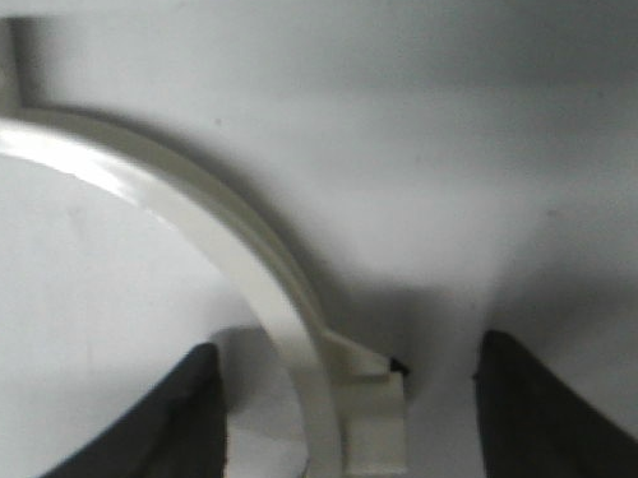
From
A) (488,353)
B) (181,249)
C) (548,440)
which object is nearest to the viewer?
(548,440)

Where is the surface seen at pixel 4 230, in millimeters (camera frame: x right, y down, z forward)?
(-62, -2, 128)

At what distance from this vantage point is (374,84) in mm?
119

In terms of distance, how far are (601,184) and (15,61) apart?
0.376ft

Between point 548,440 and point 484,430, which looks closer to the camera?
point 548,440

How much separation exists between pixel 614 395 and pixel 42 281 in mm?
121

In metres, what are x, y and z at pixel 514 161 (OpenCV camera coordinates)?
(0.039, -0.015, 0.122)

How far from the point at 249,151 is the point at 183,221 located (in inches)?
0.91

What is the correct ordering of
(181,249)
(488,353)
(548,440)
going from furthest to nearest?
(181,249)
(488,353)
(548,440)

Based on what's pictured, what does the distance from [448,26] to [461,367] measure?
0.069 meters

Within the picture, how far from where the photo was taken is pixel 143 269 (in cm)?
12.9

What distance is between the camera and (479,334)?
131 millimetres

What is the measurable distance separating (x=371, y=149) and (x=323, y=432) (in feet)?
0.177

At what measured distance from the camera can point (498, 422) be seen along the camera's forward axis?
10.2 centimetres

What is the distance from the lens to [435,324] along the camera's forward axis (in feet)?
0.427

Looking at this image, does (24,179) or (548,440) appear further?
(24,179)

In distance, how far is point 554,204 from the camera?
124 mm

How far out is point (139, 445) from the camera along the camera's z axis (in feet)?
0.268

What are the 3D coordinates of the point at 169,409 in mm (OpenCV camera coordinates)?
(-21, 24, 90)

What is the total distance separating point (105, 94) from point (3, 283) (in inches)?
1.73

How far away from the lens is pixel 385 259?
12.7cm

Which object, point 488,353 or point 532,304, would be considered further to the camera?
point 532,304

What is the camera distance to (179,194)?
0.346ft
